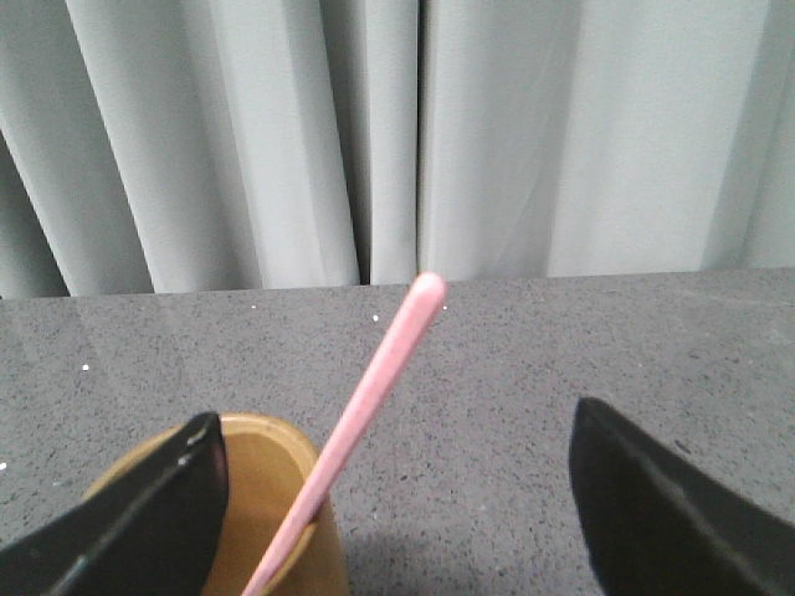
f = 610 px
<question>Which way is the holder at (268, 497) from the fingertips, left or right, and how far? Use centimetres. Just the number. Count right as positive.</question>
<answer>-5.2</answer>
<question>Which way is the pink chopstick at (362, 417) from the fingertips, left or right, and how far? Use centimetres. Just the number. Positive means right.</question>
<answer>-1.2</answer>
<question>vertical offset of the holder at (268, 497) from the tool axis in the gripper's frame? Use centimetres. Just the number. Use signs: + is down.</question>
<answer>9.0</answer>
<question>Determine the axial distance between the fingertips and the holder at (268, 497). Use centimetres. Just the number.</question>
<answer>9.6</answer>
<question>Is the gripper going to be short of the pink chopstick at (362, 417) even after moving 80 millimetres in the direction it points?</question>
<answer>No</answer>
